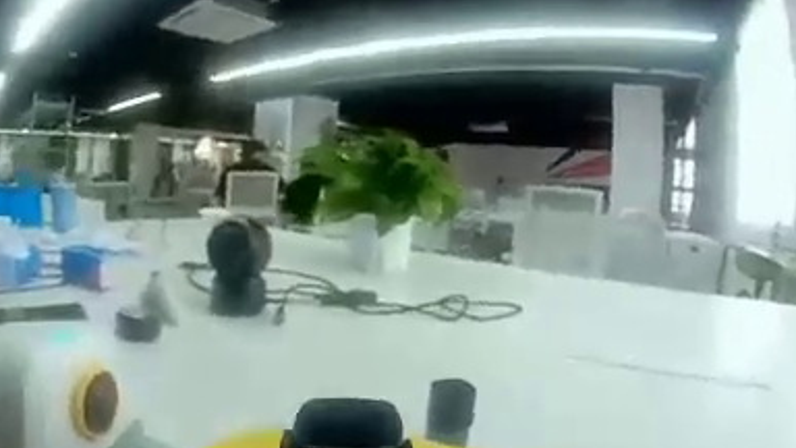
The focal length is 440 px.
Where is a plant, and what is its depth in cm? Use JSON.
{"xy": [380, 173], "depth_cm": 88.1}
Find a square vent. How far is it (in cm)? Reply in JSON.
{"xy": [224, 17], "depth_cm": 330.1}
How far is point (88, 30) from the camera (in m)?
3.361
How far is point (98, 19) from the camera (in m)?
3.221
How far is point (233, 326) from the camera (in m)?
0.543
